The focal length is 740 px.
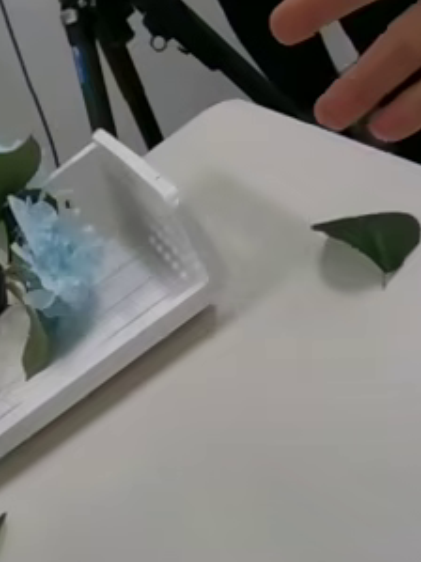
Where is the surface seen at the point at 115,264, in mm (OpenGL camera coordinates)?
(-107, 19, -833)

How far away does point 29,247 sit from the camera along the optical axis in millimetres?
722

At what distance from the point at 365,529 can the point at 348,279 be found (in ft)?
0.79

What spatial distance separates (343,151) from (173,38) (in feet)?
1.47

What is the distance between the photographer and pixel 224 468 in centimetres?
54.2

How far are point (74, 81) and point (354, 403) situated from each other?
209.5 centimetres

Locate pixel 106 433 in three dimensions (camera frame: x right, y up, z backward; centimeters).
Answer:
(-9.1, -13.4, -63.9)

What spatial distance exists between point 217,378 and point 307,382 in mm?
86

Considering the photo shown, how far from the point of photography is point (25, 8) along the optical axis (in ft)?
7.44

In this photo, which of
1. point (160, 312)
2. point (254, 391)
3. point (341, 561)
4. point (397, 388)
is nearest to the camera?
point (341, 561)

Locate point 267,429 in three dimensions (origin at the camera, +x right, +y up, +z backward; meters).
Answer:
(0.042, -0.110, -0.551)

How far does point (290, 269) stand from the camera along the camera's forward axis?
0.69 meters

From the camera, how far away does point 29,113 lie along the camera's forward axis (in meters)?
2.42

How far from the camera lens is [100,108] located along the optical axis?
116.7 cm

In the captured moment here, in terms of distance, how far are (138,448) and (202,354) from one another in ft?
0.34

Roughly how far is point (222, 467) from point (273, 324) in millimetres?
145

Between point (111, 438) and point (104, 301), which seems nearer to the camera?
point (111, 438)

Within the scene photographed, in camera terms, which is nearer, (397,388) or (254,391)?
(397,388)

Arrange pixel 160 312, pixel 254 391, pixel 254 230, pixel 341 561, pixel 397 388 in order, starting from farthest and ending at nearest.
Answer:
1. pixel 254 230
2. pixel 160 312
3. pixel 254 391
4. pixel 397 388
5. pixel 341 561

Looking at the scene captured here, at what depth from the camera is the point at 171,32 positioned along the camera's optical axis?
3.697 feet

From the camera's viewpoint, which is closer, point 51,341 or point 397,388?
point 397,388

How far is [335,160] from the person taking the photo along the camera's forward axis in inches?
31.35

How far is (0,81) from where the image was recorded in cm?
233.9
